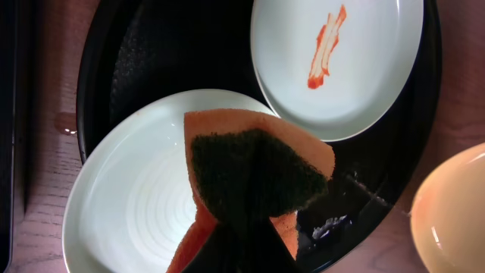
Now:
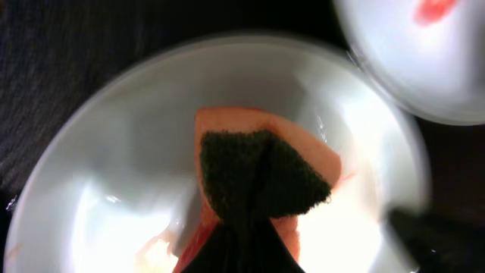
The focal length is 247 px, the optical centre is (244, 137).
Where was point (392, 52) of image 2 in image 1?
[324, 90]
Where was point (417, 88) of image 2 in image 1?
[334, 111]
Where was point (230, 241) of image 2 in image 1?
on the gripper
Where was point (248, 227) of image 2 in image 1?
on the gripper
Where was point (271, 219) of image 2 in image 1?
on the gripper
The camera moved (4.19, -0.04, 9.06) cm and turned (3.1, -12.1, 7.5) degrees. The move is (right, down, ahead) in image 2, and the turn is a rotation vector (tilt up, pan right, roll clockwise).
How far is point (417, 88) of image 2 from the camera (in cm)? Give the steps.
In image 1: (334, 111)
Lens distortion: small
With the camera's turn undone = (334, 111) rotated by (-3.1, 12.1, -7.5) degrees = (394, 106)
Parallax in x = 394 - 417 = -23 px
Pixels from centre = 394 - 244 = 150 px
Depth = (focal length * move right - pixels from centre * move ahead) / parallax = (247 * 4.19 - 150 * 9.06) / (-23) = (1034.93 - 1359) / (-23) = -324.07 / (-23) = 14.1 cm
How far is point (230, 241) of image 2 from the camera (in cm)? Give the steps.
In image 1: it moves with the camera, so can't triangulate
Depth by eye: about 7.1 cm
